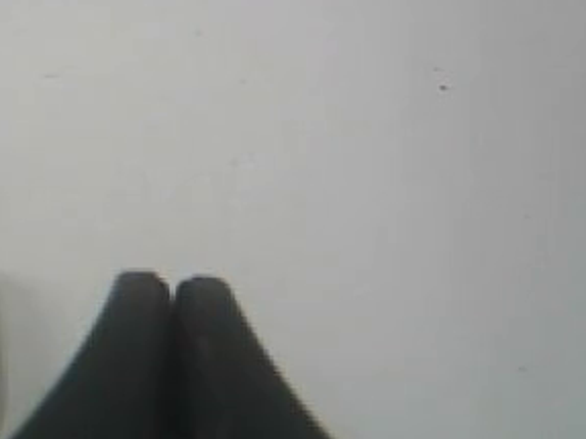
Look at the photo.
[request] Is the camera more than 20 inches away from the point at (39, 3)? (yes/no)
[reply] No
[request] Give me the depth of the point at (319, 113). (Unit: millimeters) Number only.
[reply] 386
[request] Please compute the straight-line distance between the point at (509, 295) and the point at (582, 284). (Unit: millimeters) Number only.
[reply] 25
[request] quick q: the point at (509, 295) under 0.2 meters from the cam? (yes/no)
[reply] No
